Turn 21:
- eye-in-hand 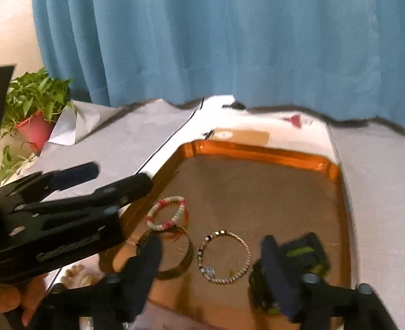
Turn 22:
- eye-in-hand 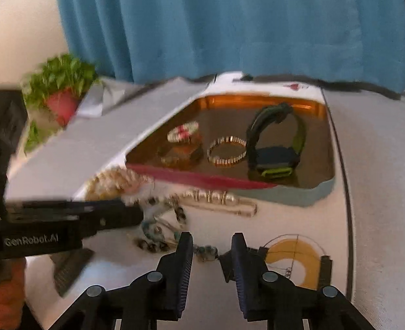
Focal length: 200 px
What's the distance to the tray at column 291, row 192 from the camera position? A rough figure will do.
approximately 6 inches

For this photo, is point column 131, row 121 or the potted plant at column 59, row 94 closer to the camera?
point column 131, row 121

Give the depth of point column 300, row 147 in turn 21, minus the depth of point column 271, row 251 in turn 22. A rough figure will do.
7 inches

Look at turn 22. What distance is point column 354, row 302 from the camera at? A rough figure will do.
approximately 3 inches

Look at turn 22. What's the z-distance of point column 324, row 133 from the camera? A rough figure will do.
approximately 10 inches

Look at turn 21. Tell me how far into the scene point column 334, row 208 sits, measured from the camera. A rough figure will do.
approximately 8 inches

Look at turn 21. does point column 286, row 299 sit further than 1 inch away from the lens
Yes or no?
yes

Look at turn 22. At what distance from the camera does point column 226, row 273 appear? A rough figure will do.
approximately 5 inches

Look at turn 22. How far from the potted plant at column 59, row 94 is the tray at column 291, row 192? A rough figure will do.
approximately 30 inches

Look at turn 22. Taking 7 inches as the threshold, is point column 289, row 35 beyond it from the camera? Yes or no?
yes

